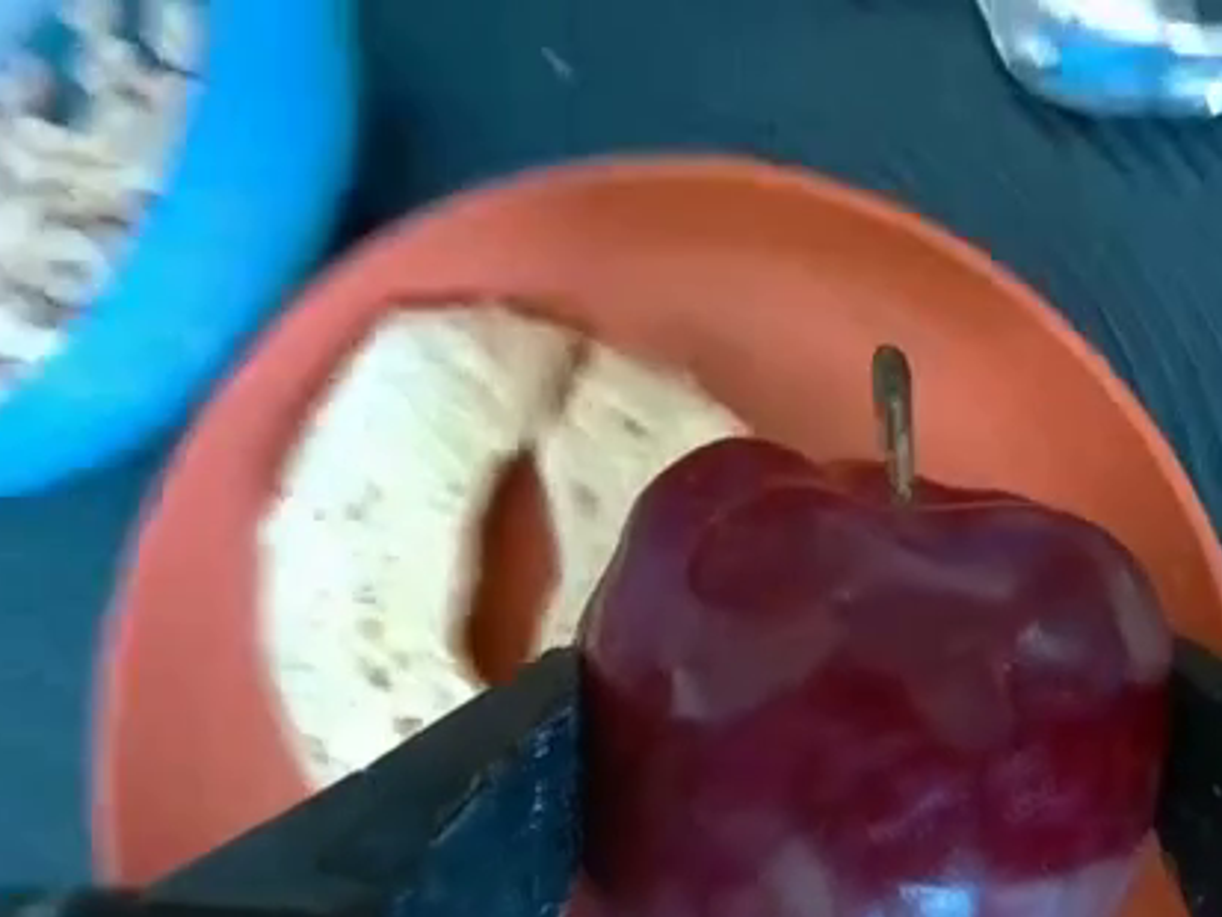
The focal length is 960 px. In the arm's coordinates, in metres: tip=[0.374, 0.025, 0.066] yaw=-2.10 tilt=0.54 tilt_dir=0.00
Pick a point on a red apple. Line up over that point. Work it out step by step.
Red apple: pixel (844, 711)
Spot straight below the gripper: (842, 687)
Error right in the image: about 0.007 m
Error up in the image: about 0.000 m
Image right, in the arm's axes = (cos(yaw), sin(yaw)) = (cos(-2.10), sin(-2.10)) = (-0.505, -0.863)
Image up, in the arm's axes = (-sin(yaw), cos(yaw)) = (0.863, -0.505)
Move = error right * image right + error up * image up = 0.007 * (-0.505, -0.863) + 0.000 * (0.863, -0.505) = (-0.004, -0.006) m
New position = tip + move = (0.374, 0.025) + (-0.004, -0.006) = (0.370, 0.019) m
Distance to move = sqrt((-0.004)^2 + (-0.006)^2) = 0.007 m
Lined up to begin with (within 0.02 m)? 0.007 < 0.02, so yes
